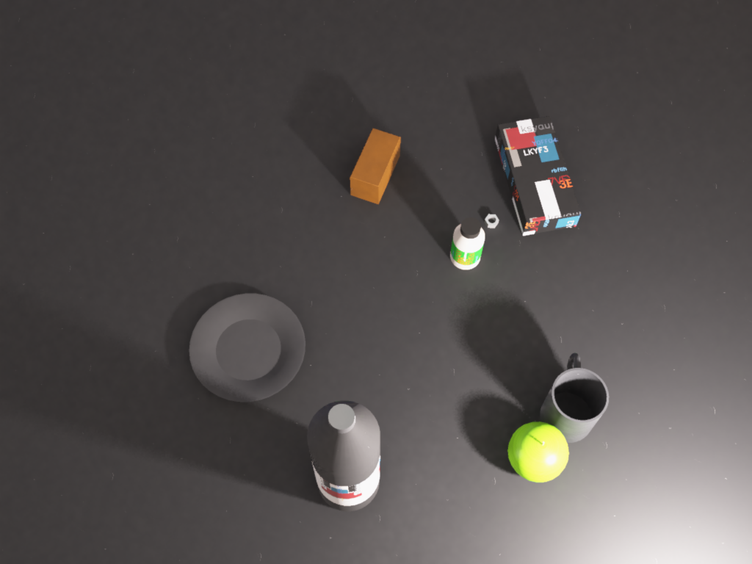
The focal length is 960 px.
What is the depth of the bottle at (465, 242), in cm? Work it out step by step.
Actual size ≈ 4.6 cm
Opposite edges: (452, 240), (482, 245)
Size in pixels = sqrt((482 - 452)^2 + (245 - 240)^2) = 30 px
Distance from the camera = focal length * actual size / size in pixels = 960 * 4.6 / 30 = 147.2 cm
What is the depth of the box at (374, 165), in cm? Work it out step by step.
Actual size ≈ 11.2 cm
Opposite edges: (361, 197), (389, 133)
Size in pixels = sqrt((389 - 361)^2 + (197 - 133)^2) = 70 px
Distance from the camera = focal length * actual size / size in pixels = 960 * 11.2 / 70 = 153.6 cm
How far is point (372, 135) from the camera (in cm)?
153.4
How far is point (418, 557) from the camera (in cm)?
131.5
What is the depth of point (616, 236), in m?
1.523
